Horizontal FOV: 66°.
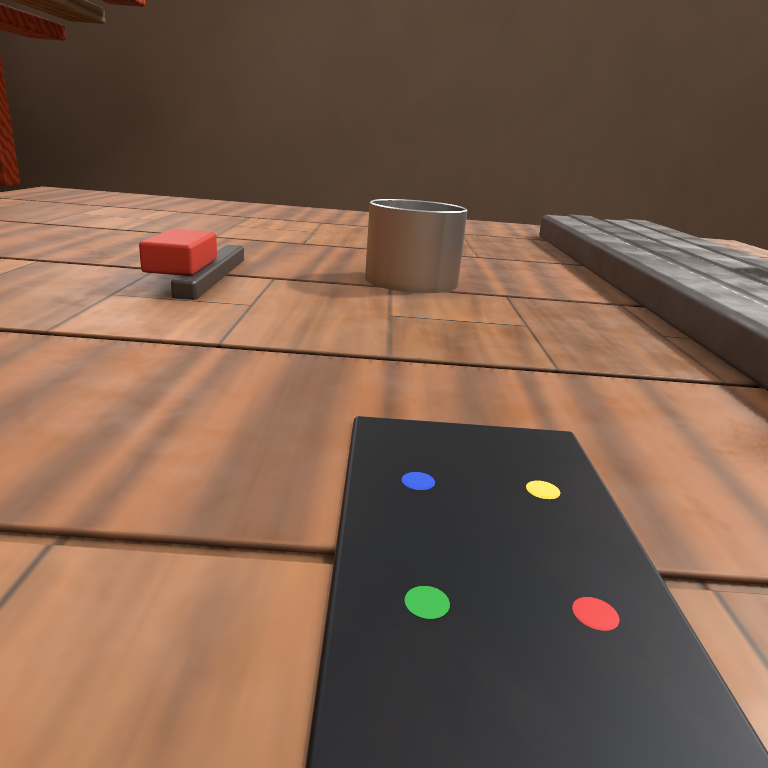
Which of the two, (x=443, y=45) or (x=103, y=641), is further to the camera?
(x=443, y=45)

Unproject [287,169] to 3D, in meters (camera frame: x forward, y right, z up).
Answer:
(2.741, -0.445, 0.990)

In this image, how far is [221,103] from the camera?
2.639 m

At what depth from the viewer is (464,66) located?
257.0 centimetres

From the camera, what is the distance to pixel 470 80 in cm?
259.0

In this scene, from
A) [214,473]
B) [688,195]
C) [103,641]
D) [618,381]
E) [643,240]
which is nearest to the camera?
[103,641]

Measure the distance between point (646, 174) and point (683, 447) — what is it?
9.114ft

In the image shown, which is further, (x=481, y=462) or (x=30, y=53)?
(x=30, y=53)

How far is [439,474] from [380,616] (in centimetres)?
10.0

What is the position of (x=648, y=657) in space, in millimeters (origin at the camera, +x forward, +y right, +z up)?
(195, 87, -90)

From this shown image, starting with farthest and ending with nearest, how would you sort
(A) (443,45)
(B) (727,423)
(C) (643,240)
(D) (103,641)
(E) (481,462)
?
(A) (443,45)
(C) (643,240)
(B) (727,423)
(E) (481,462)
(D) (103,641)

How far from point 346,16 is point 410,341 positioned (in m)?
2.524

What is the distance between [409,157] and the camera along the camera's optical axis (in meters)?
2.714

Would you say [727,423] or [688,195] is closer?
[727,423]

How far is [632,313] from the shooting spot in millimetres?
637

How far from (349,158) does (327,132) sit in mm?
146

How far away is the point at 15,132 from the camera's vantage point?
8.848 feet

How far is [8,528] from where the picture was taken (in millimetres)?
239

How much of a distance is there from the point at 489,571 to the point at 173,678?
4.58 inches

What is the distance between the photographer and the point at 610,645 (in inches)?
7.81

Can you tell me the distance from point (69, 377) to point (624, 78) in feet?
9.363

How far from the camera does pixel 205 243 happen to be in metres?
0.599

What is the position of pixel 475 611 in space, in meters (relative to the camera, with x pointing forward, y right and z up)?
(0.208, 0.032, -0.080)
